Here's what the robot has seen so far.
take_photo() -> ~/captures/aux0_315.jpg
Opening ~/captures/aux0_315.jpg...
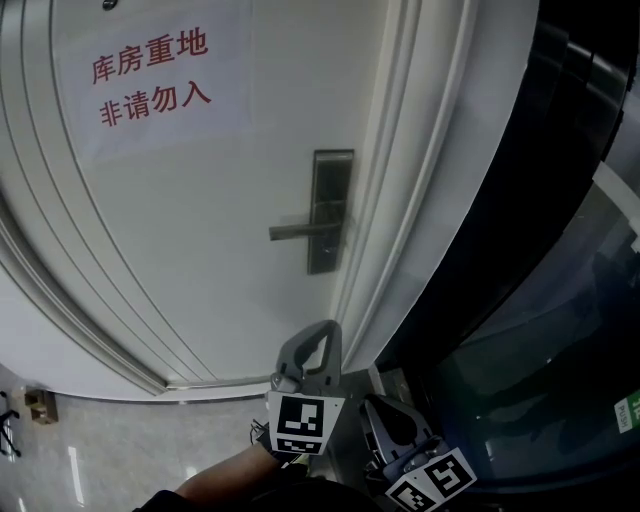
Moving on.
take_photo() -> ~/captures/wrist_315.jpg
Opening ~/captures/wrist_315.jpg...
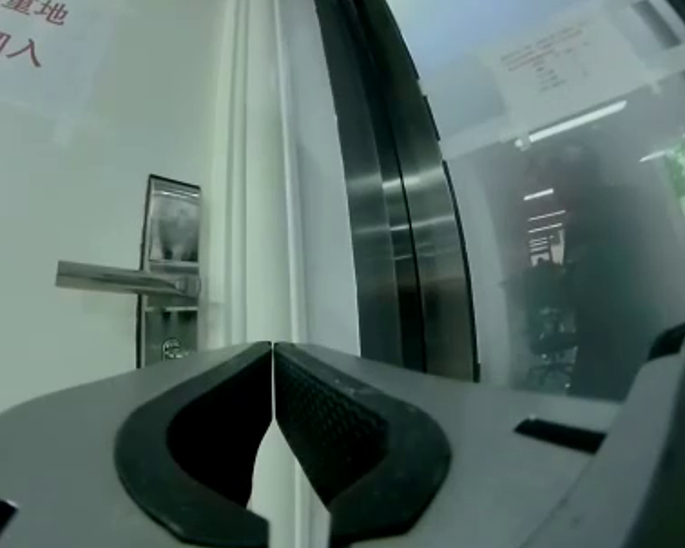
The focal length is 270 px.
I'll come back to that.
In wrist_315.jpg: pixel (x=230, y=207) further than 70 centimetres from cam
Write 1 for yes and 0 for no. 0
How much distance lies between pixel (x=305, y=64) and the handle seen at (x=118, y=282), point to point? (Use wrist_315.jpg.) Approx. 58.1 centimetres
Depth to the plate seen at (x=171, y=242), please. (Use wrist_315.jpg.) Approx. 25.9 centimetres
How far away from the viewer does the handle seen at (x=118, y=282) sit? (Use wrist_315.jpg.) Approx. 16.9 centimetres
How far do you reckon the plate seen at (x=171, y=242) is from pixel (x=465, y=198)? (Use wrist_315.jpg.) Approx. 54.9 centimetres
